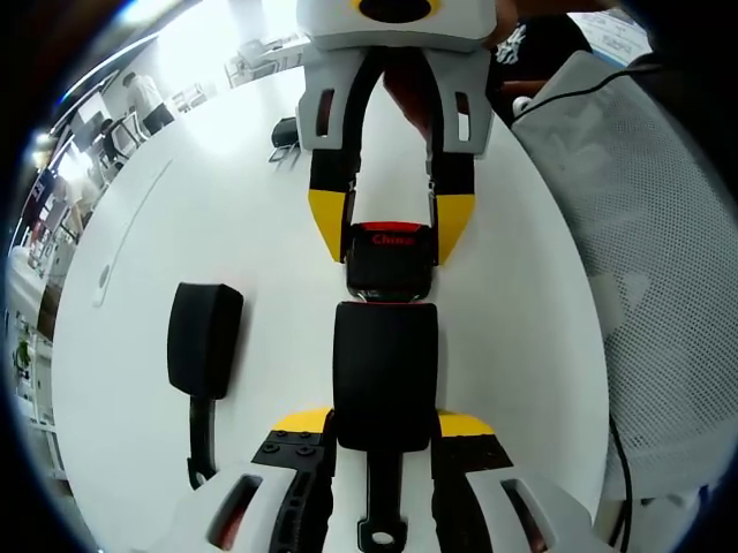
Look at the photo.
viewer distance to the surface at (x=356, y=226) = 14.4 cm
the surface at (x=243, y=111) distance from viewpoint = 30.3 cm
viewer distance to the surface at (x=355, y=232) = 14.4 cm
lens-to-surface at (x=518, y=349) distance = 13.8 cm
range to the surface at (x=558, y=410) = 11.9 cm
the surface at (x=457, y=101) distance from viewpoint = 8.9 cm
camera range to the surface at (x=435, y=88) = 8.4 cm
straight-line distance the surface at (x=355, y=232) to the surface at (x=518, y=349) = 12.8 cm
